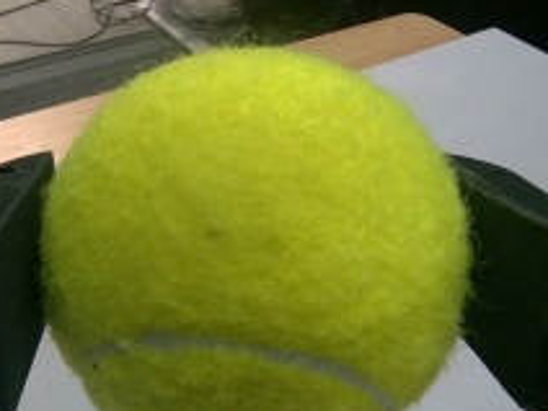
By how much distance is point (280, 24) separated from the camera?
200.2cm

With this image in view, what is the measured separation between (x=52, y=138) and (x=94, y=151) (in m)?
0.395

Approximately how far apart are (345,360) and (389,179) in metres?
0.021

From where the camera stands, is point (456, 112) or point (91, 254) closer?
point (91, 254)

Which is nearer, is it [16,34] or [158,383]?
[158,383]

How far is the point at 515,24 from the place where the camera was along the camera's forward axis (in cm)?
130.5

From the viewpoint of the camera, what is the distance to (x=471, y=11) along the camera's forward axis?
138.8cm

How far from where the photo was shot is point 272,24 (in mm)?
2044

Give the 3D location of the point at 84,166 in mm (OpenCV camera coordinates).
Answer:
(-23, -5, 67)

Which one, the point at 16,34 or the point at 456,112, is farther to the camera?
the point at 16,34

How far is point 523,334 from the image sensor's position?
0.282 feet

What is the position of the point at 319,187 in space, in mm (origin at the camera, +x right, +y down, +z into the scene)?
(5, -2, 62)

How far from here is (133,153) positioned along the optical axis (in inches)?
2.48

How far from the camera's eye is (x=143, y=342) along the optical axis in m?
0.060

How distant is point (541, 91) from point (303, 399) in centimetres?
56.6

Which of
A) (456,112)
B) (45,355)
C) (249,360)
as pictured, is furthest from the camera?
(456,112)

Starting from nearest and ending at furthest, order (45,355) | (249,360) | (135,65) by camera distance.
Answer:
(249,360) < (45,355) < (135,65)

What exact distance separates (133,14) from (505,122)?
1.856 meters

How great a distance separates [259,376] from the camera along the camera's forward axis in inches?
2.36

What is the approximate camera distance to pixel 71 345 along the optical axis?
69 mm

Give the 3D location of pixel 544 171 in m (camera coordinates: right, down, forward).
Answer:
(0.204, -0.025, 0.456)

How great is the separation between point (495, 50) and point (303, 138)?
23.96 inches

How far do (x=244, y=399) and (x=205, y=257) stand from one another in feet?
0.055
